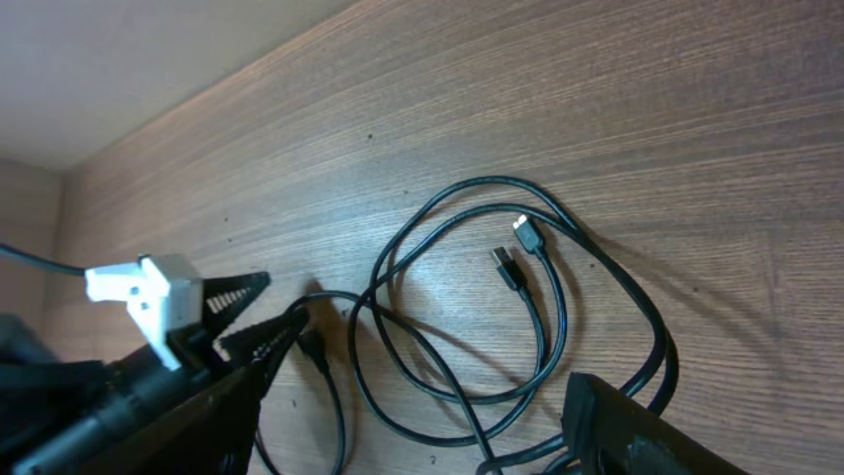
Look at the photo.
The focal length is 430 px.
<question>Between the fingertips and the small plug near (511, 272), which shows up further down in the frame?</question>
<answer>The fingertips.</answer>
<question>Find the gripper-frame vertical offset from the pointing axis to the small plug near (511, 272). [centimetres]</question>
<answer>7.4 centimetres down.</answer>
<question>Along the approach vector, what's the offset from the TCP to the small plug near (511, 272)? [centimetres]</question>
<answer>18.7 centimetres.</answer>
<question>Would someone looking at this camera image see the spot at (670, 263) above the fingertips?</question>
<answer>Yes.</answer>
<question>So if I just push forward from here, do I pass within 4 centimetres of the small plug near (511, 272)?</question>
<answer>No.</answer>
